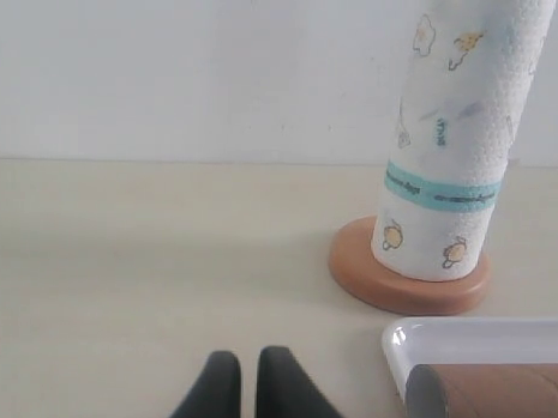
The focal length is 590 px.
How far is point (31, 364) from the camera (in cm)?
38.8
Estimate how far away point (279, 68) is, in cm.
62.6
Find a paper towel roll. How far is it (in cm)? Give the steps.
Location: (475, 47)
Edge pixels: (399, 113), (510, 147)
Size in the image = √((510 − 399)² + (147 − 113)²) = 116 px
Physical size ≈ 7.3 cm
Depth = focal length × physical size ÷ size in the image = 590 × 7.3 ÷ 116 = 37.1 cm
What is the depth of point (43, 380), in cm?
37.5
